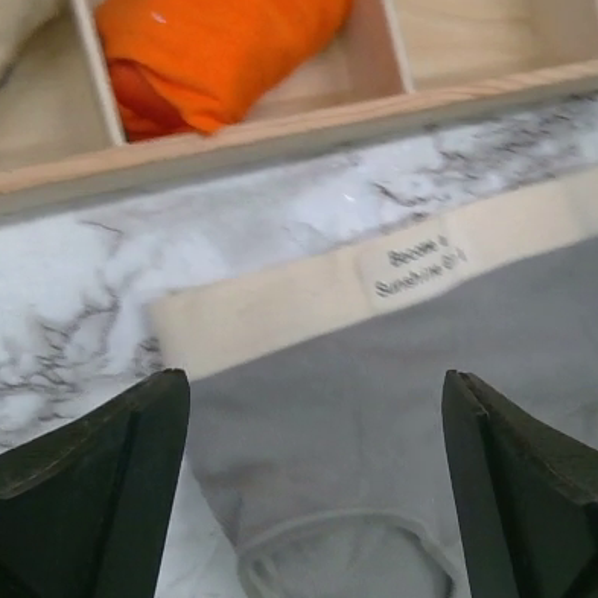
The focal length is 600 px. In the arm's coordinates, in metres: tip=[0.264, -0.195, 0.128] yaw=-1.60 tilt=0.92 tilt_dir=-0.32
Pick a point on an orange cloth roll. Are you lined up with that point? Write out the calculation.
Orange cloth roll: pixel (212, 22)
Where the gripper would land if lowered vertically: (228, 352)
Error right in the picture ≈ -0.016 m
Error up in the picture ≈ 0.115 m
Picture right, in the arm's axes = (cos(yaw), sin(yaw)) = (cos(-1.60), sin(-1.60)) = (-0.029, -1.000)
Picture up, in the arm's axes = (-sin(yaw), cos(yaw)) = (1.000, -0.029)
Move = error right * picture right + error up * picture up = -0.016 * (-0.029, -1.000) + 0.115 * (1.000, -0.029) = (0.115, 0.013) m
Target = tip + move = (0.264, -0.195) + (0.115, 0.013) = (0.379, -0.182) m
Distance to move = sqrt(0.115^2 + 0.013^2) = 0.116 m
Lined up (within 0.02 m)? 0.116 >= 0.02, so no
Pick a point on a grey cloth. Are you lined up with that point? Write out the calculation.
Grey cloth: pixel (317, 446)
Where the gripper would land if lowered vertically: (228, 352)
Error right in the picture ≈ 0.041 m
Error up in the picture ≈ -0.045 m
Picture right, in the arm's axes = (cos(yaw), sin(yaw)) = (cos(-1.60), sin(-1.60)) = (-0.029, -1.000)
Picture up, in the arm's axes = (-sin(yaw), cos(yaw)) = (1.000, -0.029)
Move = error right * picture right + error up * picture up = 0.041 * (-0.029, -1.000) + (-0.045) * (1.000, -0.029) = (-0.046, -0.040) m
Target = tip + move = (0.264, -0.195) + (-0.046, -0.040) = (0.218, -0.235) m
Distance to move = sqrt((-0.046)^2 + (-0.040)^2) = 0.061 m
Lined up (within 0.02 m)? 0.061 >= 0.02, so no
